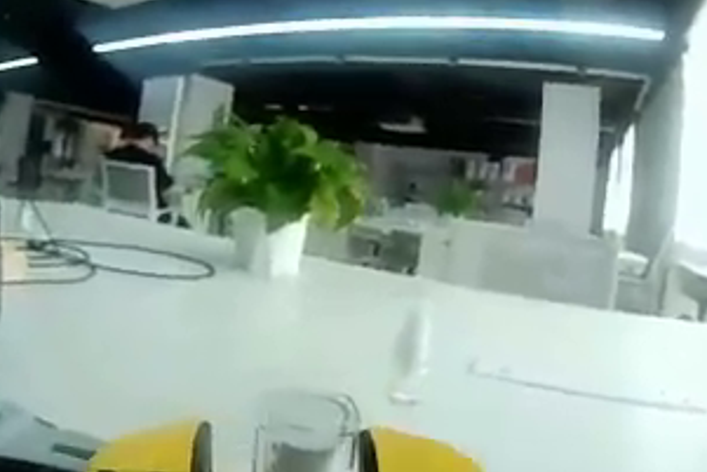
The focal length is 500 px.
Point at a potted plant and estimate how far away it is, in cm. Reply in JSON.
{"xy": [283, 177], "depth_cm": 93.5}
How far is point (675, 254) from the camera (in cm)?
212.9
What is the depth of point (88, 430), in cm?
29.2
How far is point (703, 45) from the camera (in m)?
2.717
